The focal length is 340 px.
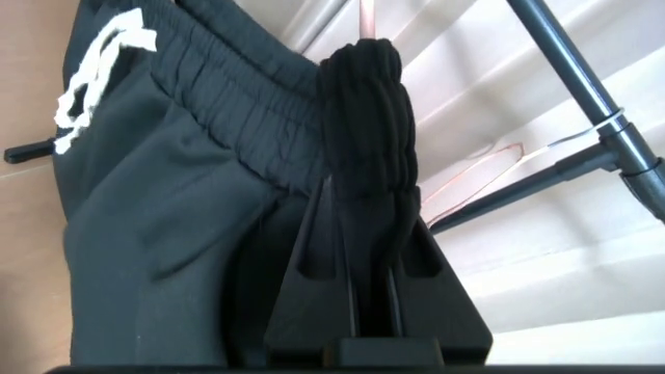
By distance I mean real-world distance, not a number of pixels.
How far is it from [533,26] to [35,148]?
1.358 m

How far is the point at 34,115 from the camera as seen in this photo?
1.098 meters

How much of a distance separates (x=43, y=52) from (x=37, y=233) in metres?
0.697

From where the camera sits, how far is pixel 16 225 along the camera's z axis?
3.116 ft

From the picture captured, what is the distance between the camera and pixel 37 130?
1.084m

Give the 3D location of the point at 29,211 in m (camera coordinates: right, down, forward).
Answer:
(-0.907, 0.073, 0.983)

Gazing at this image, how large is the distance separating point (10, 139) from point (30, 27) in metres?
0.490

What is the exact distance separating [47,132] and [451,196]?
128.7cm

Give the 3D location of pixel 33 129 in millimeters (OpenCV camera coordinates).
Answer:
(-982, -191, 1079)

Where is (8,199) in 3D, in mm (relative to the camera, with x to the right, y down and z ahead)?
(-950, 38, 963)

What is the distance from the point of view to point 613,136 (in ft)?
1.168

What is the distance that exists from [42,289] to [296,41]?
3.235 ft

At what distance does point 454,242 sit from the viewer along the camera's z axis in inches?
28.22

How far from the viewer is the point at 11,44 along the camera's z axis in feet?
3.763

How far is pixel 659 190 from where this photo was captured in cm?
34.5

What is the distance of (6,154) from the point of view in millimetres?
999

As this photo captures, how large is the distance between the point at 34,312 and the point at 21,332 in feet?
0.177

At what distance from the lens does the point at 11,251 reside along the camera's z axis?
0.920 m
